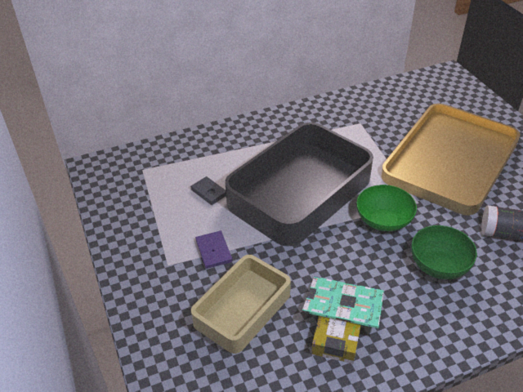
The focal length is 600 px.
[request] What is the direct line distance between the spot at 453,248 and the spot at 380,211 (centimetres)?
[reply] about 16 cm
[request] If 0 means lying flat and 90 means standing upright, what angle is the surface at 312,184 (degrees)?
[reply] about 0 deg
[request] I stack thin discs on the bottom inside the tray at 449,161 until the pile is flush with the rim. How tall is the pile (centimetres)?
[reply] about 2 cm
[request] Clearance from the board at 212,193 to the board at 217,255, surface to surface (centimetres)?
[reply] about 8 cm
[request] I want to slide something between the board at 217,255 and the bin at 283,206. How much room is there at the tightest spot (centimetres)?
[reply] about 5 cm
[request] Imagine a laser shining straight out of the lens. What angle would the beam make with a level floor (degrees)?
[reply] about 44 deg
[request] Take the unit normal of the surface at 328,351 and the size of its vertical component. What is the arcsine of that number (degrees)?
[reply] about 1 deg
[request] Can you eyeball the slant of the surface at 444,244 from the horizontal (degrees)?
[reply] about 41 deg
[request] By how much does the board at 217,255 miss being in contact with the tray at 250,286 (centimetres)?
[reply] about 3 cm
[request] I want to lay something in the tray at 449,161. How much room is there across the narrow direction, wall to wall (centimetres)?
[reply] about 19 cm
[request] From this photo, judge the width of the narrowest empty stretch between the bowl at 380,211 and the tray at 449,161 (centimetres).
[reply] about 4 cm
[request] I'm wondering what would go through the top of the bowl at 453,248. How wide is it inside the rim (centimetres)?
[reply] about 11 cm
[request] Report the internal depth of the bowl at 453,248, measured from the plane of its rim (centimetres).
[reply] about 4 cm
